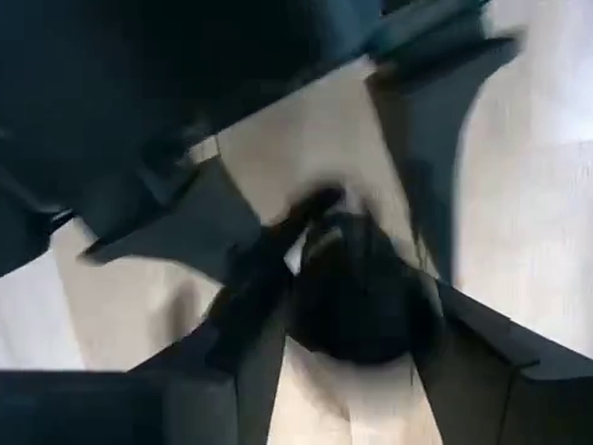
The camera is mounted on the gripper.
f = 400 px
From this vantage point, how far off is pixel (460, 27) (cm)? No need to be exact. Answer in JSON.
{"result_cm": 11}
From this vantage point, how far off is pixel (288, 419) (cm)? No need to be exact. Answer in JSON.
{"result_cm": 22}
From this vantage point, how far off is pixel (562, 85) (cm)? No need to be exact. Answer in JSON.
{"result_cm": 17}
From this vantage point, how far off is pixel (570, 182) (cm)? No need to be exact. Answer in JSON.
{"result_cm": 18}
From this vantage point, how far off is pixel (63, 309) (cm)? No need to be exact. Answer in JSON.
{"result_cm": 22}
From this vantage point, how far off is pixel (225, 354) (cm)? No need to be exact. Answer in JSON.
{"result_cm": 6}
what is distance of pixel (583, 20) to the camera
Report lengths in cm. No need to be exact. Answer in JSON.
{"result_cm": 16}
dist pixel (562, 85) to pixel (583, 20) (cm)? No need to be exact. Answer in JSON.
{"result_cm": 3}
